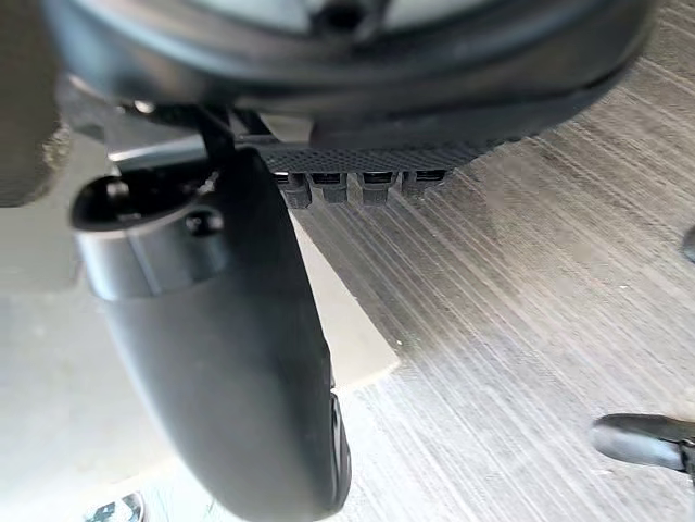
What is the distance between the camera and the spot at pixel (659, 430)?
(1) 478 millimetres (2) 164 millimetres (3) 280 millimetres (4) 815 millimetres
1

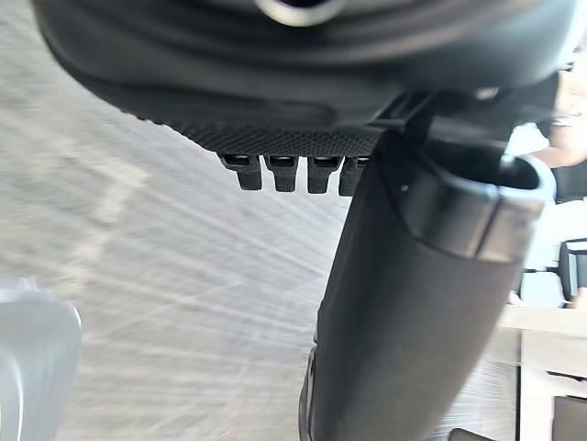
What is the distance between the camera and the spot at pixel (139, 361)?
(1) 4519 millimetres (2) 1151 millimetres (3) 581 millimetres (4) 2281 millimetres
3

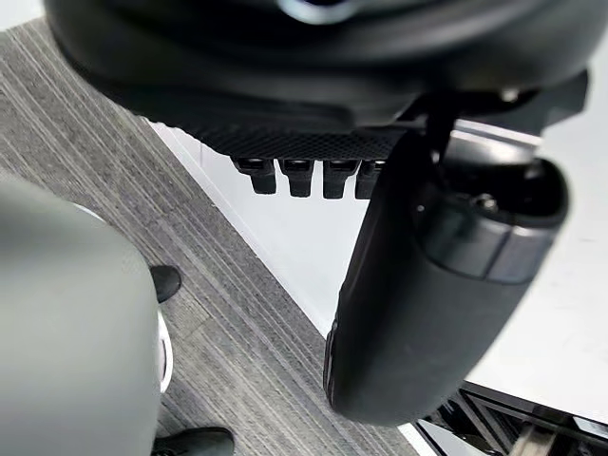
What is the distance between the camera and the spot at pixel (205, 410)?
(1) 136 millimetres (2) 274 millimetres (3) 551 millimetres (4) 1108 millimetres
3

